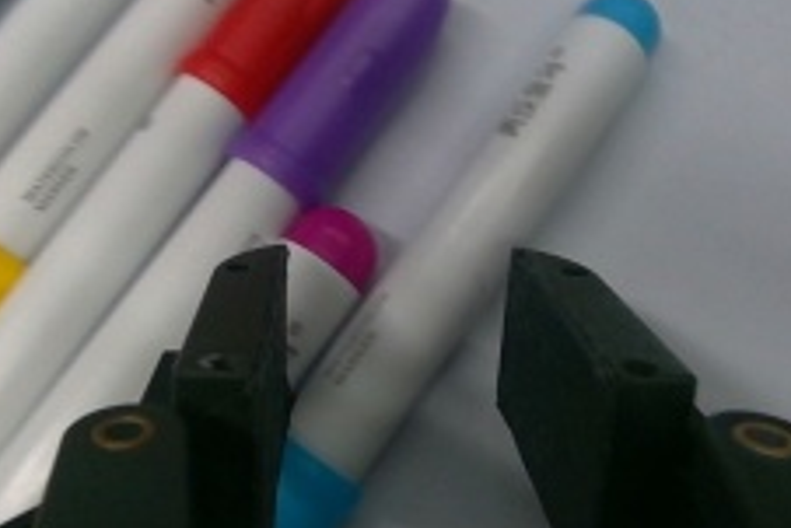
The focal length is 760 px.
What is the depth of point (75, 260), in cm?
12.1
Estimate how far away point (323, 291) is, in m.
0.12
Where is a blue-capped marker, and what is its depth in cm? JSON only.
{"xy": [432, 295], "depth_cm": 11.5}
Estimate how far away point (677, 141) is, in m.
0.13
